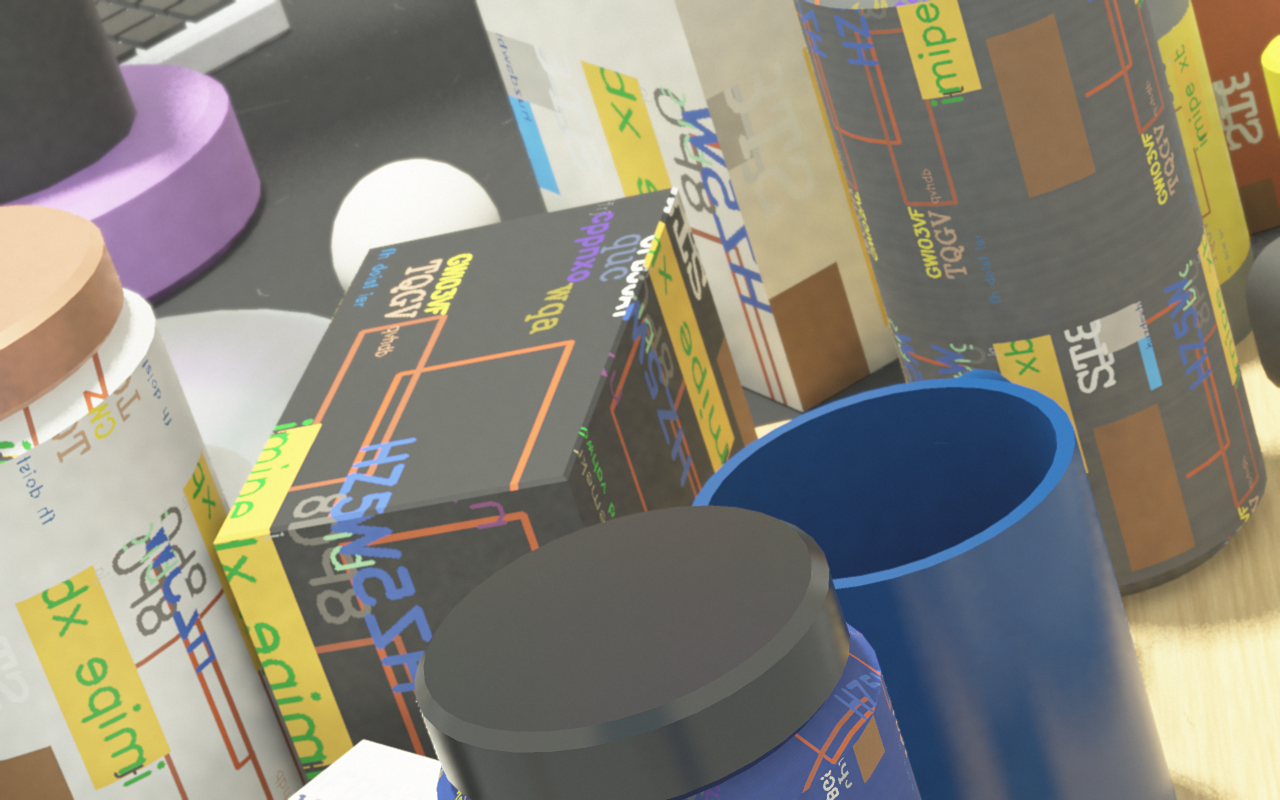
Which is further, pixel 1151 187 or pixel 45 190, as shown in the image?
pixel 45 190

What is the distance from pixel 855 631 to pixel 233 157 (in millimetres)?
507

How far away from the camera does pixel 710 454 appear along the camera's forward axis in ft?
2.465

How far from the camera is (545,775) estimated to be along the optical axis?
49.9 centimetres

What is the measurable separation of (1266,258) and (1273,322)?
0.013 m

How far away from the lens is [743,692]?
497mm

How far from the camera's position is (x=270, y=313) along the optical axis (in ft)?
2.974

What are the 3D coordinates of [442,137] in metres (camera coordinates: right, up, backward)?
(-0.056, 0.074, -1.037)

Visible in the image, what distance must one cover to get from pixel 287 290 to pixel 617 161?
0.161 m

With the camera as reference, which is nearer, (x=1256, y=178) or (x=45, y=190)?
(x=1256, y=178)

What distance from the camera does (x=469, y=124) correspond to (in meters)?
1.039

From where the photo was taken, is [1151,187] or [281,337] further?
[281,337]

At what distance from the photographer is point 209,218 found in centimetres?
99.7

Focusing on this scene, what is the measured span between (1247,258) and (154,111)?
356 mm

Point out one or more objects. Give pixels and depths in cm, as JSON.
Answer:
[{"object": "mug", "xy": [982, 613], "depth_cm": 58.6}]

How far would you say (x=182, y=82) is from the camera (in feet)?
3.394

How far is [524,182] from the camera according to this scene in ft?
3.244

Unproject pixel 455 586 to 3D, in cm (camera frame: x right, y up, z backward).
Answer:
(-3.4, -3.4, -67.5)
